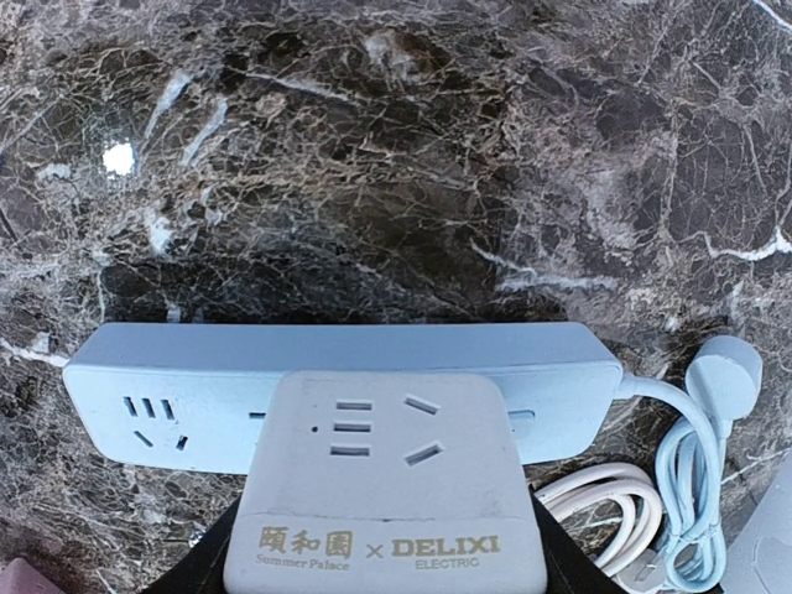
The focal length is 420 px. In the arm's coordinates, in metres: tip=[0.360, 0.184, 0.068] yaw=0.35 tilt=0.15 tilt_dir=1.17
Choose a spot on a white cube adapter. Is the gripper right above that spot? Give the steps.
White cube adapter: at (386, 485)
Where the gripper would land: (369, 393)
Offset right in the image ≈ -0.001 m
Offset up in the image ≈ 0.023 m (measured parallel to the ground, though from here the point appears below the landing spot)
Image right, in the arm's axes = (cos(yaw), sin(yaw)) = (cos(0.35), sin(0.35)) = (0.939, 0.343)
Image up, in the arm's axes = (-sin(yaw), cos(yaw)) = (-0.343, 0.939)
Move = offset right × image right + offset up × image up = -0.001 × (0.939, 0.343) + 0.023 × (-0.343, 0.939) = (-0.009, 0.021) m
Target = tip + move = (0.360, 0.184) + (-0.009, 0.021) = (0.351, 0.205) m
Distance to move = √((-0.009)² + 0.021²) = 0.023 m
Lined up (within 0.02 m)? 0.023 ≥ 0.02, so no
